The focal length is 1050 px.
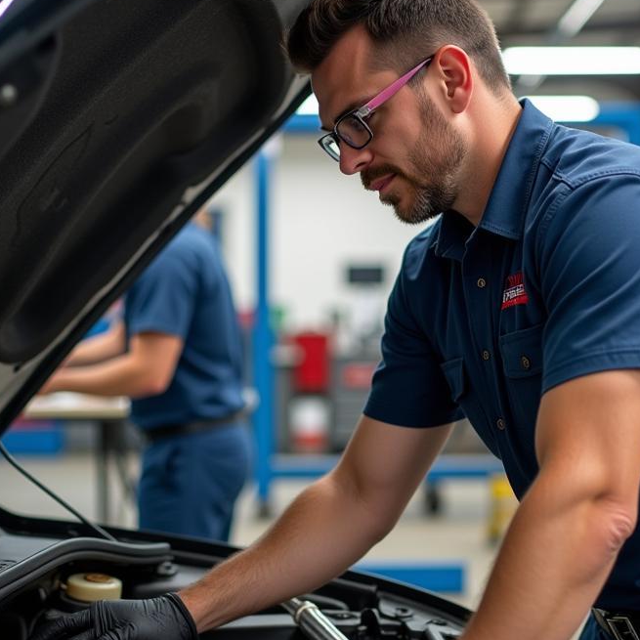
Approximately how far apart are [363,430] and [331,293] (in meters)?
11.8

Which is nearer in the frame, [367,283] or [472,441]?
[472,441]

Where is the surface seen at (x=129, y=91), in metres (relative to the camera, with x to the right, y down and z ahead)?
(-0.23, -0.27, 1.27)

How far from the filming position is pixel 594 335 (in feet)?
3.32

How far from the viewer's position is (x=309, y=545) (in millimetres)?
1425

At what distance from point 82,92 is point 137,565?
70 cm

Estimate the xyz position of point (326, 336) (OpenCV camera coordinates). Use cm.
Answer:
(6, 15, 924)

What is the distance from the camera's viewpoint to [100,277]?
1558 millimetres

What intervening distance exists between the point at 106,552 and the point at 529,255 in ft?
2.29

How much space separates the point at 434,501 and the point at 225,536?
3.62 meters

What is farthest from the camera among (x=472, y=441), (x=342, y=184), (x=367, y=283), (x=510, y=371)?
(x=342, y=184)

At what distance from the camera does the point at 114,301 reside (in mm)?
1656

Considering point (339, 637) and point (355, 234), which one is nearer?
point (339, 637)

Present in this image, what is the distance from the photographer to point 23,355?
1558 mm

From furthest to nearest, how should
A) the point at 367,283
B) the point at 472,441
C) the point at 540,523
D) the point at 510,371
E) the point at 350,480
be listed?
the point at 367,283 → the point at 472,441 → the point at 350,480 → the point at 510,371 → the point at 540,523

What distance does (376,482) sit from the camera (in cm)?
146

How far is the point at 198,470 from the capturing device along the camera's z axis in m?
2.72

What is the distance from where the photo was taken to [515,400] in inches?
49.9

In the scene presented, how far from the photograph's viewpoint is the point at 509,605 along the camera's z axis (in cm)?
94

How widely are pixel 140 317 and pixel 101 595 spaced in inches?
52.6

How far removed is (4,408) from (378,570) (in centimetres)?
292

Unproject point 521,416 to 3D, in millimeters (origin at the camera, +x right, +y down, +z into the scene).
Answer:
(245, 118, 1273)

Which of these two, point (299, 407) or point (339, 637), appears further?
point (299, 407)
